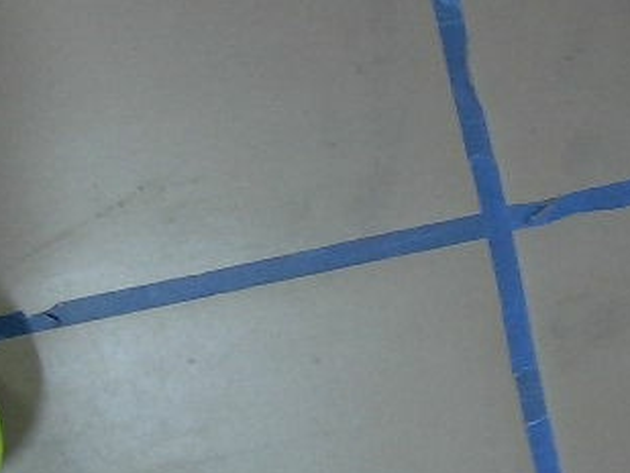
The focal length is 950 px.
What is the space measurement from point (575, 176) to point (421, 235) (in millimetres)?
62

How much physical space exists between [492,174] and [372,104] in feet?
0.17

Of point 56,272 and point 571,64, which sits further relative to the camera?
point 56,272

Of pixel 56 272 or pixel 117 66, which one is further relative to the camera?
pixel 56 272

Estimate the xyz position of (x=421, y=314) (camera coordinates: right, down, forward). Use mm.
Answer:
(41, 31, 369)

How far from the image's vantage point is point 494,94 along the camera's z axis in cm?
34.4

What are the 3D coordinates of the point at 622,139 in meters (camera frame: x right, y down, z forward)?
(0.114, -0.036, 0.343)

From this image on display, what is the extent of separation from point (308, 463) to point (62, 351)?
0.11 meters

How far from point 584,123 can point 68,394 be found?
0.23 metres

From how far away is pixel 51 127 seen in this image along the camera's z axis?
0.36 m

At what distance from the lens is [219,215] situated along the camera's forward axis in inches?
14.45

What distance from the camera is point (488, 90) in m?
0.34

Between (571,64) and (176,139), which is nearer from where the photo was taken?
(571,64)

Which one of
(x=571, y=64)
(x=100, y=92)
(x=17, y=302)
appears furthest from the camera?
(x=17, y=302)

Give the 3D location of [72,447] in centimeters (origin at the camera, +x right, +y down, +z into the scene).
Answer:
(-9.9, 8.7, 40.0)

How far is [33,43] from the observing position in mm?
358

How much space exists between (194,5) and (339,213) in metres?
0.09

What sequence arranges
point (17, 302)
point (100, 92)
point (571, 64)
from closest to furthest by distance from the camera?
point (571, 64) < point (100, 92) < point (17, 302)

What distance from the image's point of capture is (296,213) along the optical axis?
0.36 m

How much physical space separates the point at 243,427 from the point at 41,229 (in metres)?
0.11

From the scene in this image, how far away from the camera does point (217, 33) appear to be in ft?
1.15

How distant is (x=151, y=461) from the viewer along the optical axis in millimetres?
398

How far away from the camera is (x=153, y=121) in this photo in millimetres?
360
